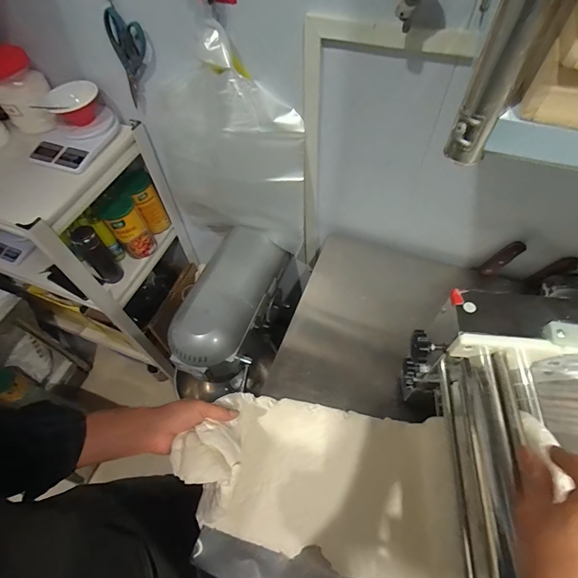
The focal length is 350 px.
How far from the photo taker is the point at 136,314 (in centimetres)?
136.9

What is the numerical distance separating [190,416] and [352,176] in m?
0.618

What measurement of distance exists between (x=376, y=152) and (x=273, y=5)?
32.9 centimetres

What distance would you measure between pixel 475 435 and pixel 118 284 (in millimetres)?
1052

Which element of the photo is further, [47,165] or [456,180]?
[47,165]

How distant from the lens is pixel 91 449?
472mm

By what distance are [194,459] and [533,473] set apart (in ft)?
1.355

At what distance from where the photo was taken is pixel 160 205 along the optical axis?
1164 millimetres

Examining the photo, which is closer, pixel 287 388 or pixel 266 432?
pixel 266 432

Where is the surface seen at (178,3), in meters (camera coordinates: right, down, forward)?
(-0.209, -0.539, 0.664)

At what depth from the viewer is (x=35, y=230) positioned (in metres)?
0.811

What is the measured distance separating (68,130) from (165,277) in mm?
563

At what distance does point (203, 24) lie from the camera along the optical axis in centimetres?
65.8

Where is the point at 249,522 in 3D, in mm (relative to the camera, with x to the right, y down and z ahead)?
(-68, 407, 612)

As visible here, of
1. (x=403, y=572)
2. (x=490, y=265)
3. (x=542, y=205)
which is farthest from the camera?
(x=490, y=265)

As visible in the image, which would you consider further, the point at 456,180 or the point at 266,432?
the point at 456,180

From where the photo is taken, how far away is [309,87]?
2.238ft

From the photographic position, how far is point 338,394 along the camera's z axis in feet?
2.578

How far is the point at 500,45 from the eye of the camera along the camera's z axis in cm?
27.2

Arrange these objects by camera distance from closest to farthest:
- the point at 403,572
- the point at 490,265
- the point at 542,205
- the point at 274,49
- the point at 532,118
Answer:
the point at 532,118 → the point at 403,572 → the point at 274,49 → the point at 542,205 → the point at 490,265

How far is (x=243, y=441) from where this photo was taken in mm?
664

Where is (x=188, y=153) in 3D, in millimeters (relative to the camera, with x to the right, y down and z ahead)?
(-246, -332, 860)

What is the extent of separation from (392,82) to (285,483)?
0.745 metres
